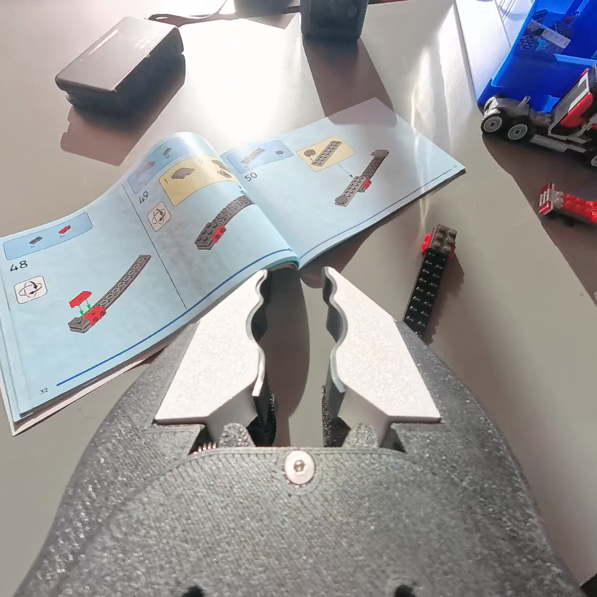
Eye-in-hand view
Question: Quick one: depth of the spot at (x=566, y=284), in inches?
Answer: ~7.6 in

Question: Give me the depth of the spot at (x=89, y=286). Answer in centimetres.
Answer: ~16.7 cm

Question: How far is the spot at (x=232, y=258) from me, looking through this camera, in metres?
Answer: ~0.153 m

